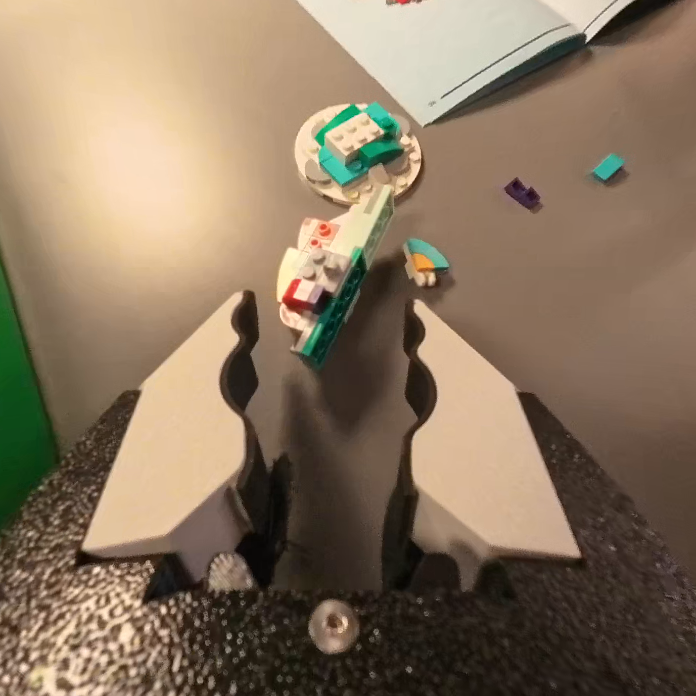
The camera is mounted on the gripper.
how far past the long white-and-teal lego assembly located at [330, 278] is the spot at pixel [248, 198], depth-wise -> approximately 0.047 m
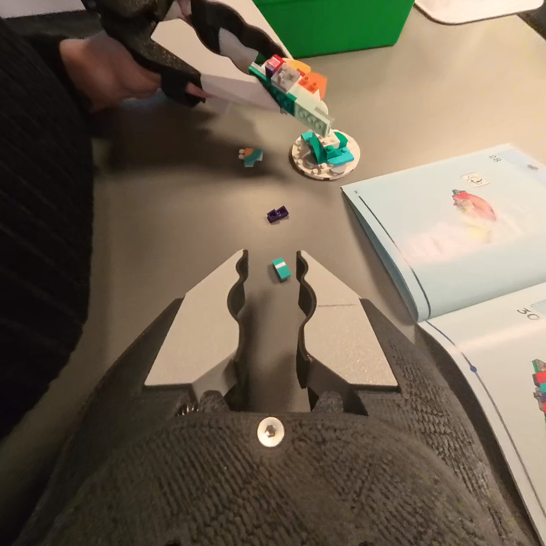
how far past the teal brick located at [281, 268] is the spot at pixel [520, 152], depth-wise -> approximately 0.043 m
